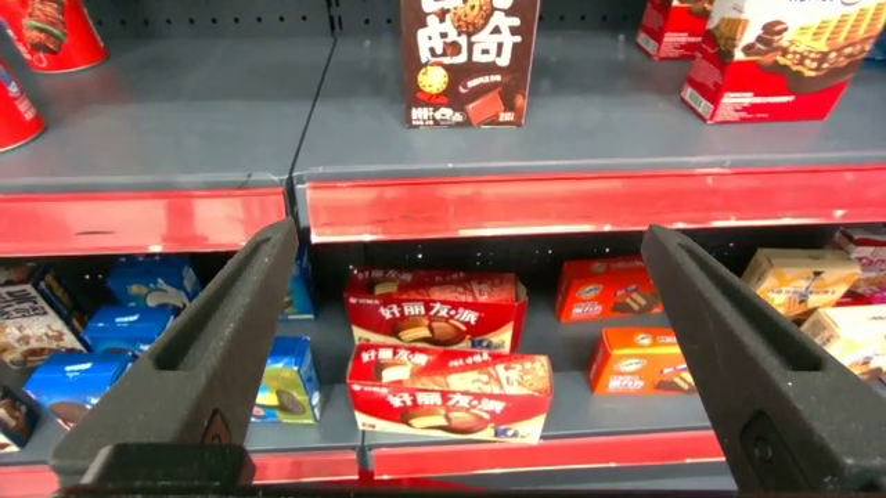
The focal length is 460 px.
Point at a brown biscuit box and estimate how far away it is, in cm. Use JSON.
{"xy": [468, 36], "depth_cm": 30.8}
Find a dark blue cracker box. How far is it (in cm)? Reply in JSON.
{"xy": [125, 329], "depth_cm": 57.3}
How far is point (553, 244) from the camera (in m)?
0.776
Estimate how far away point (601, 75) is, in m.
0.430
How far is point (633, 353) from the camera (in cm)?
58.4
